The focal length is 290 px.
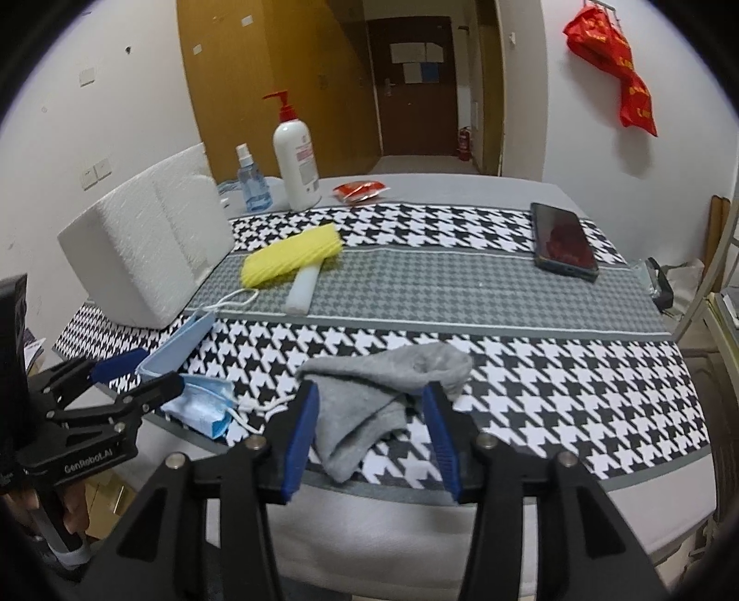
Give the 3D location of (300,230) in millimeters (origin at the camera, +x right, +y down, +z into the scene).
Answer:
(-95, -115, 368)

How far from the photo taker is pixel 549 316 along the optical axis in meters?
0.21

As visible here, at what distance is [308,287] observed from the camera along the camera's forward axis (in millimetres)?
256

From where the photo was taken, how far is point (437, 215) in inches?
13.89

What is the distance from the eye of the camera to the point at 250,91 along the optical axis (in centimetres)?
103.1

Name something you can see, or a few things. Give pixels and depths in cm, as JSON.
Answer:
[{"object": "houndstooth cloth", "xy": [531, 370], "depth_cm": 17.5}, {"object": "white pump bottle", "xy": [298, 157], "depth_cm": 36.0}, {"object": "crumpled grey cloth", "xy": [384, 398], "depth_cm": 15.9}, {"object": "small spray bottle", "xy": [252, 180], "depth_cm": 42.2}, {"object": "black phone", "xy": [561, 241], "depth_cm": 26.5}, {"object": "red packet", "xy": [360, 190], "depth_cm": 39.1}]

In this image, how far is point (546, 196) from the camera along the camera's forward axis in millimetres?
391

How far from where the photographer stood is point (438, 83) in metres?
2.57

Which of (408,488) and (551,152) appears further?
(551,152)

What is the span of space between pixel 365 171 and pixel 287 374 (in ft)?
9.79

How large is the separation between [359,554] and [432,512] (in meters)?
0.04

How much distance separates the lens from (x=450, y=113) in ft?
9.30

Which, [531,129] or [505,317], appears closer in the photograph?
[505,317]

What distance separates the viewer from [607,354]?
169mm

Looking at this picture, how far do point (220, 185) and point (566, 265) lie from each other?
1.83 metres

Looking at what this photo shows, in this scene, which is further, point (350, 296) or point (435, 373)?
point (350, 296)

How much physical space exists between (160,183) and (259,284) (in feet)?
0.54

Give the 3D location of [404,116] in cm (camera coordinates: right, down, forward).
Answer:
(44.6, -255.8, 298.9)
